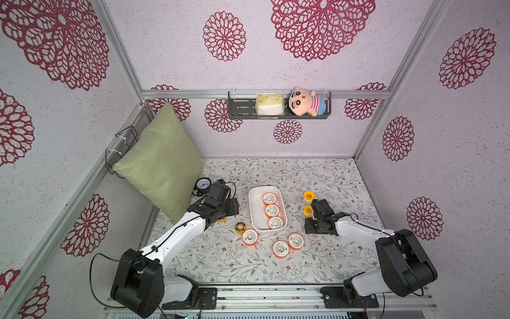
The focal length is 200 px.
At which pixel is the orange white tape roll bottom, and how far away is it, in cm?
(280, 249), 87.9 cm
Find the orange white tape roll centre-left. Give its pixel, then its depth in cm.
(250, 237), 91.0 cm
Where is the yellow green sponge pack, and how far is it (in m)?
(267, 104), 0.923 m
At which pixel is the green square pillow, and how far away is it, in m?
(165, 174), 0.817 m
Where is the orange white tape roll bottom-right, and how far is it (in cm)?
(296, 240), 90.3 cm
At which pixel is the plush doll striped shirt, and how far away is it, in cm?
(304, 103), 86.3 cm
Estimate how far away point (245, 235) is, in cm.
90.1
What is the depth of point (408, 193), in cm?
88.0
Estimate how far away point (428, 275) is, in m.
0.442
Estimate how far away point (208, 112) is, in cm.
104.5
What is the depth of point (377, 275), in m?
0.535
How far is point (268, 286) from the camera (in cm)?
78.9
